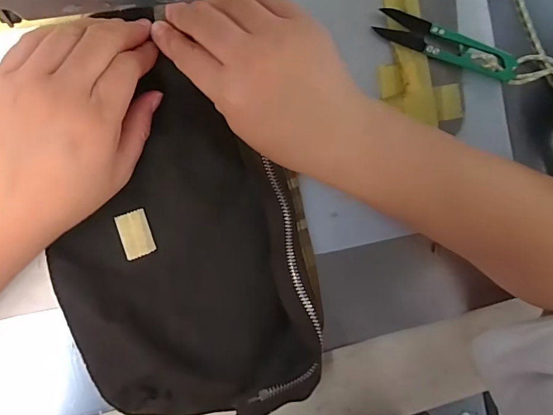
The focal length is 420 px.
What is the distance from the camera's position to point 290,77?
0.206 meters

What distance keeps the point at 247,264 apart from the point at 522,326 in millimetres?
192

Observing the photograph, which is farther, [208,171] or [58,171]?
[208,171]

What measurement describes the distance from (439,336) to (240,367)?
0.163m

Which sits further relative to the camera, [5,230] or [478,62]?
[478,62]

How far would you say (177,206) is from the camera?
0.258 meters

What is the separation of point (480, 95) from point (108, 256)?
0.936 feet

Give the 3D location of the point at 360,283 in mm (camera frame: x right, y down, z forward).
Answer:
(83, 76, 437)

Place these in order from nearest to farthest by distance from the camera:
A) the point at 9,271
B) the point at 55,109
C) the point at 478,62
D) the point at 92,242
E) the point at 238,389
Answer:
the point at 55,109, the point at 9,271, the point at 92,242, the point at 238,389, the point at 478,62

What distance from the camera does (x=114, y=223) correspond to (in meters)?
0.248

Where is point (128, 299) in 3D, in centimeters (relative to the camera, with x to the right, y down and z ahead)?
(-9.1, 5.6, 25.2)

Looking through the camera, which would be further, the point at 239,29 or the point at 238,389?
the point at 238,389

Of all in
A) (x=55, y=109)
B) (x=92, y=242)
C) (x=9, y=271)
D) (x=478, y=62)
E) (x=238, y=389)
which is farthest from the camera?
(x=478, y=62)

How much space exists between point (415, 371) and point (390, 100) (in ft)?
0.667

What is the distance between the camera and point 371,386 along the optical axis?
1.070ft

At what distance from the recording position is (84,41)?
7.82 inches

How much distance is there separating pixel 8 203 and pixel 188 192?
100mm

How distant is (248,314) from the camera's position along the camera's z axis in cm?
27.1

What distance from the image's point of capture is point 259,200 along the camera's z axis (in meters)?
0.266

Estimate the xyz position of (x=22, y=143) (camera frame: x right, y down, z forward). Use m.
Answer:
(-0.122, -0.030, 0.187)

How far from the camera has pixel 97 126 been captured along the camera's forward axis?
0.638ft

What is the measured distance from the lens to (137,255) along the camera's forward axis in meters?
0.254

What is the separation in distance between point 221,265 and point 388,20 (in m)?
0.203
